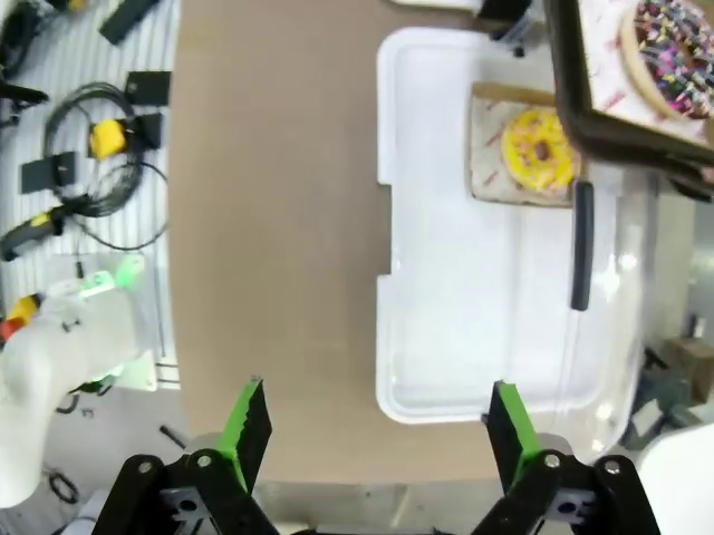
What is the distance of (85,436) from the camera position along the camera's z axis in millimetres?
1526

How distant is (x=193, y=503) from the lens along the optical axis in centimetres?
9.2

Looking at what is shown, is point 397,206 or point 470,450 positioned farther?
point 470,450

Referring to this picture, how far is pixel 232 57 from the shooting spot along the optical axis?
1.365 ft

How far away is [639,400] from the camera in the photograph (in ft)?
3.304

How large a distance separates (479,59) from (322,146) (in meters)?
0.208

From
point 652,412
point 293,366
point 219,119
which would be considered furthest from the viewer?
point 652,412

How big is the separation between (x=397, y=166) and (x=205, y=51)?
0.275m

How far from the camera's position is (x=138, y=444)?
1.509 metres

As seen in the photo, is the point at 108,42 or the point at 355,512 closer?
the point at 108,42

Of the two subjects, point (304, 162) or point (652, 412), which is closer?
point (304, 162)

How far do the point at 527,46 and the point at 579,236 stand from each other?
27.4cm

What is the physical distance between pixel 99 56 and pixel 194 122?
0.360 meters

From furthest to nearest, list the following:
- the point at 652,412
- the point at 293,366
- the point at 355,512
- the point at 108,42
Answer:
the point at 355,512 > the point at 652,412 > the point at 108,42 > the point at 293,366

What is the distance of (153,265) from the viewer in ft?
1.986

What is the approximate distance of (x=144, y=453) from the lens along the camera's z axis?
1.518 meters

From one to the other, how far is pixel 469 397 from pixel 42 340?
1.783ft

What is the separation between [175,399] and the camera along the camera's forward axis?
57.59 inches

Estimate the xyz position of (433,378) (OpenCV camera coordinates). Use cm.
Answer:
(9.2, 12.2, 47.4)

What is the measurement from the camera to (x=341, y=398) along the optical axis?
0.487 m

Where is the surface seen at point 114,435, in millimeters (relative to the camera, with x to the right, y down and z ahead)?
(-1108, 718, 1511)

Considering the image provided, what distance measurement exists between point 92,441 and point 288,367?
172.5cm

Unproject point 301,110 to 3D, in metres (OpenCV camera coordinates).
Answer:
(-0.063, -0.189, 0.428)
